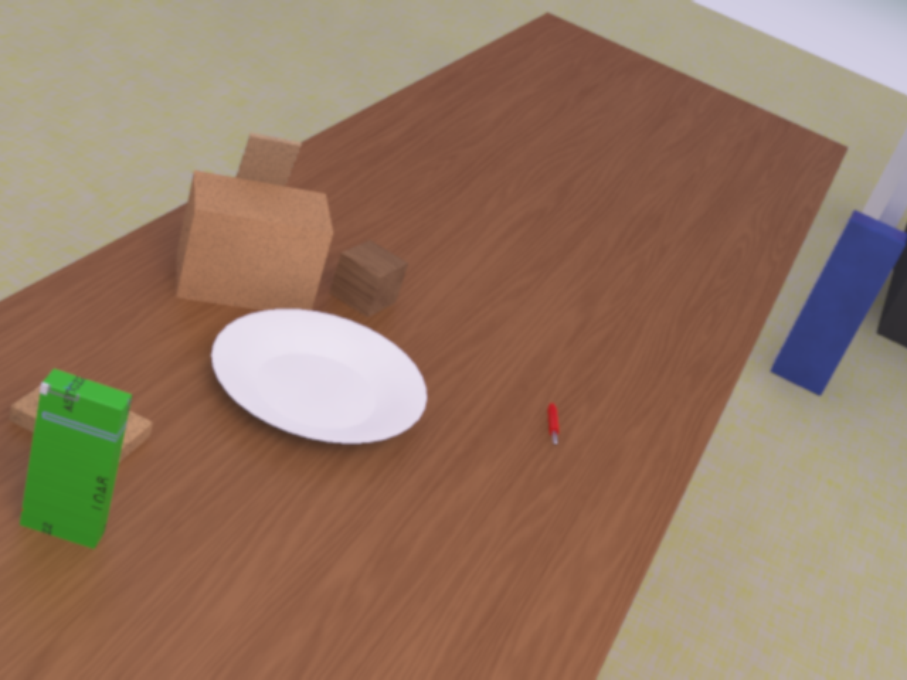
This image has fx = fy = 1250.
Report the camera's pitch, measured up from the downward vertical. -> 59°
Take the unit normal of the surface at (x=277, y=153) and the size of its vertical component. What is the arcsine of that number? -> 23°
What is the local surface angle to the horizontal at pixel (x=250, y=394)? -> 27°
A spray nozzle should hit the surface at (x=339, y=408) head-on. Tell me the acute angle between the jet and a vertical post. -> 0°
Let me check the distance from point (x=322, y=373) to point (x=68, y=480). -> 29.1 cm
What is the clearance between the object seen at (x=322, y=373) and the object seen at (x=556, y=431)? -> 11.6 cm
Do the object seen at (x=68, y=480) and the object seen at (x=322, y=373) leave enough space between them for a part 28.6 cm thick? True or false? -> false
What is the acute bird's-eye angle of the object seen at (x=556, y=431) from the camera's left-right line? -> 89°
